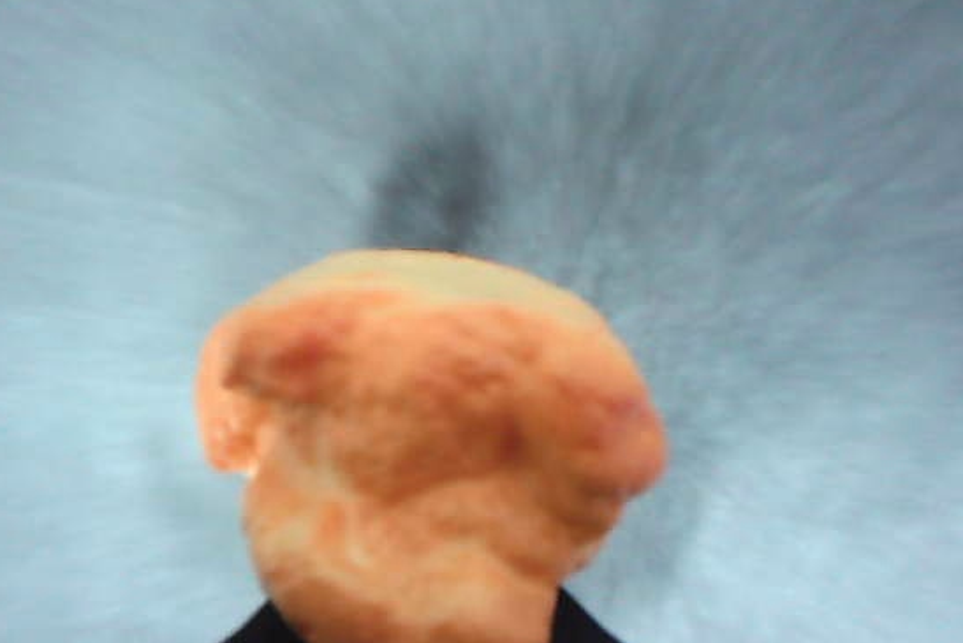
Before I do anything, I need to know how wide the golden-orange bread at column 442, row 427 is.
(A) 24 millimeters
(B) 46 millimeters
(B) 46 millimeters
